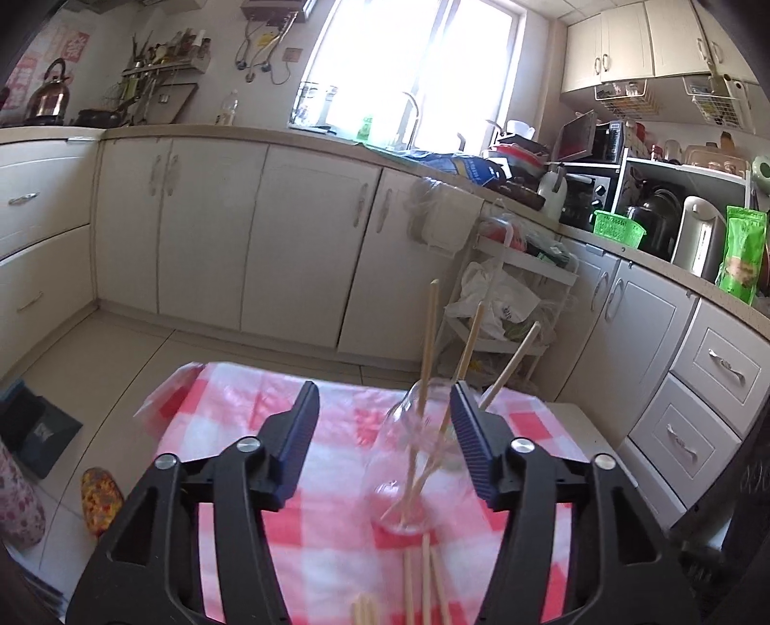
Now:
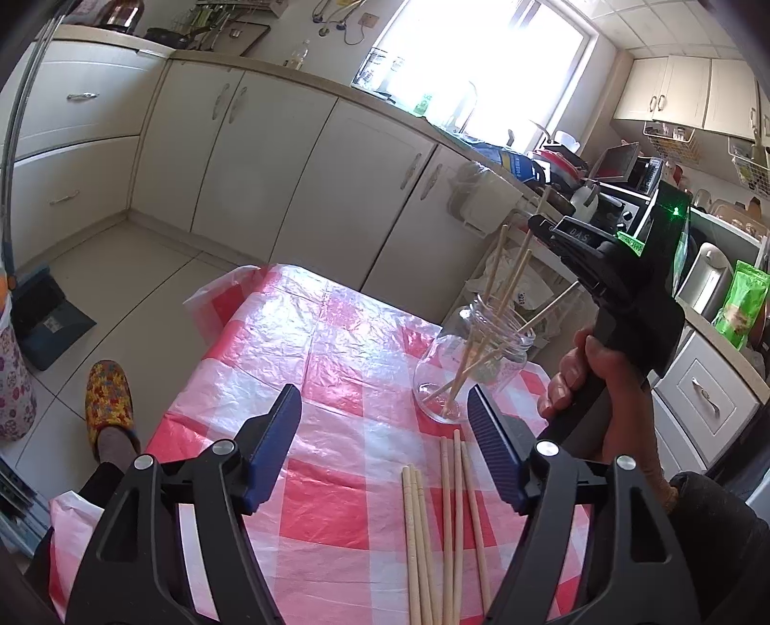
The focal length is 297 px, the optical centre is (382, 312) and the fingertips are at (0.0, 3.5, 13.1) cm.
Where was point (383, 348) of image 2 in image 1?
[331, 447]
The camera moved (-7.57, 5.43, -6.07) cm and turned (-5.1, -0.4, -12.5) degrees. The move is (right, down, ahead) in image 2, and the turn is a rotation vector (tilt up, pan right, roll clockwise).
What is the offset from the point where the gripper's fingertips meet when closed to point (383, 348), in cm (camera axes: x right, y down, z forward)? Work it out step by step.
In image 1: (331, 447)
Lens distortion: too large to triangulate
Estimated depth ≈ 33.5 cm
Right of the camera = (x − centre x) × depth / focal length = (383 − 382) × 33.5 / 297 = 0.1 cm
Down from the camera = (y − centre y) × depth / focal length = (348 − 312) × 33.5 / 297 = 4.1 cm
Offset = (right, down, depth) − fingertips = (0.1, 4.1, 33.5) − (0.0, 3.5, 13.1) = (0.1, 0.6, 20.4) cm
Would closing now pinch that exact spot? no
